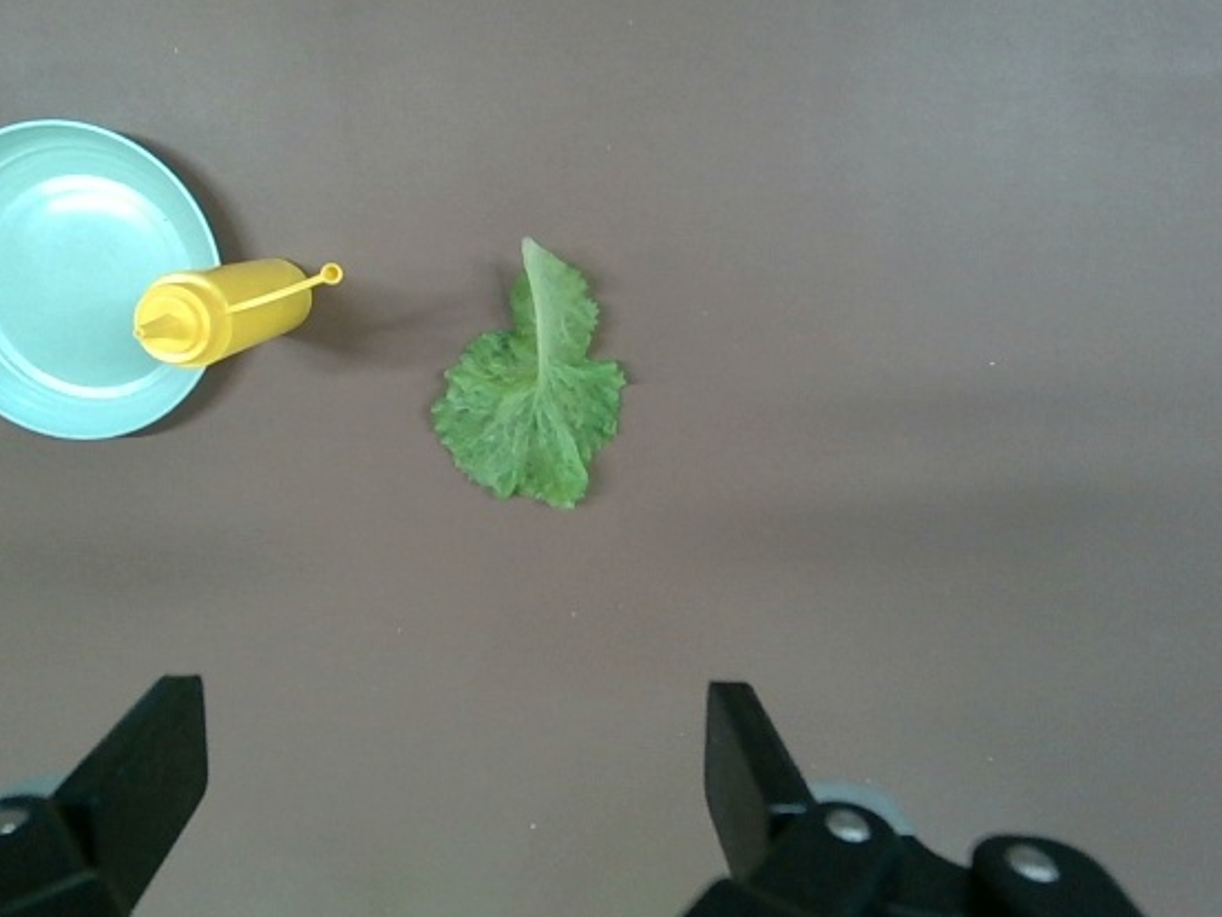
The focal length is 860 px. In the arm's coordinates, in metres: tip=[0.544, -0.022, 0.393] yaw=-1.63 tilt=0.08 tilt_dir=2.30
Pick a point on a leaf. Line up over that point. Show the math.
Leaf: at (527, 409)
Spot straight below the gripper: (531, 380)
Offset right in the picture ≈ -0.004 m
Offset up in the picture ≈ -0.018 m
Picture right, in the arm's axes = (cos(yaw), sin(yaw)) = (cos(-1.63), sin(-1.63)) = (-0.059, -0.998)
Picture up, in the arm's axes = (-sin(yaw), cos(yaw)) = (0.998, -0.059)
Move = offset right × picture right + offset up × picture up = -0.004 × (-0.059, -0.998) + (-0.018) × (0.998, -0.059) = (-0.018, 0.005) m
Goal = tip + move = (0.544, -0.022) + (-0.018, 0.005) = (0.526, -0.017) m
Distance to move = √((-0.018)² + 0.005²) = 0.019 m
Already lined up (within 0.02 m)? 0.019 < 0.02, so yes
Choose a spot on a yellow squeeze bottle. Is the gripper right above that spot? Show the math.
Yellow squeeze bottle: at (208, 314)
Spot straight below the gripper: (531, 380)
Offset right in the picture ≈ -0.148 m
Offset up in the picture ≈ 0.054 m
Picture right, in the arm's axes = (cos(yaw), sin(yaw)) = (cos(-1.63), sin(-1.63)) = (-0.059, -0.998)
Picture up, in the arm's axes = (-sin(yaw), cos(yaw)) = (0.998, -0.059)
Move = offset right × picture right + offset up × picture up = -0.148 × (-0.059, -0.998) + 0.054 × (0.998, -0.059) = (0.063, 0.145) m
Goal = tip + move = (0.544, -0.022) + (0.063, 0.145) = (0.607, 0.123) m
Distance to move = √(0.063² + 0.145²) = 0.158 m
Lined up (within 0.02 m)? 0.158 ≥ 0.02, so no
